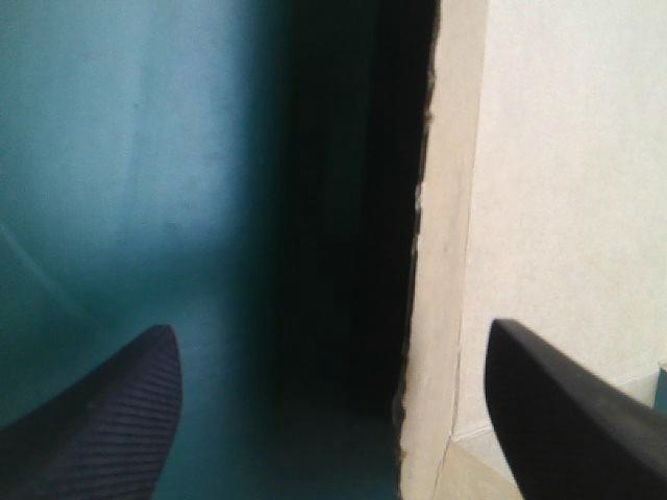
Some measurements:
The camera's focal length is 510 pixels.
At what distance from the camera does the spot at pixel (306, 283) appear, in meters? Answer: 0.182 meters or so.
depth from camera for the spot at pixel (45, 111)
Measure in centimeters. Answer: The camera is 13.4 centimeters from the spot at pixel (45, 111).
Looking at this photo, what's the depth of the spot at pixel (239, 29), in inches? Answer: It's about 6.3 inches away.
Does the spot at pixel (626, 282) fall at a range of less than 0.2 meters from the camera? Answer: No
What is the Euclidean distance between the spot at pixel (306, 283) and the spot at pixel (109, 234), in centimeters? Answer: Estimated: 6.8 centimeters.
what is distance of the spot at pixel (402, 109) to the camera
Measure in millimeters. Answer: 195 millimeters or so.
